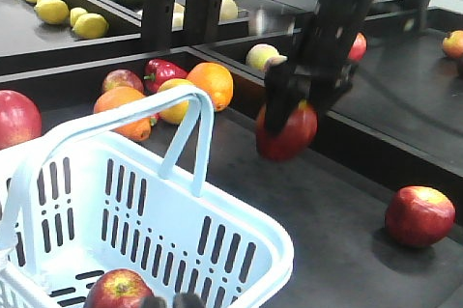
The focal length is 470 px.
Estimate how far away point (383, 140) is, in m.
0.75
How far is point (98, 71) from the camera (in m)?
0.89
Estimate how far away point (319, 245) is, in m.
0.63
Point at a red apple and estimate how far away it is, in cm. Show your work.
Position in the image: (419, 213)
Endpoints: (419, 186), (419, 246)
Apparent size = 246 - 186 = 60 px
True size ~ 7.8 cm
Distance from the camera = focal length * true size / apparent size = 470 * 7.8 / 60 = 61.1 cm
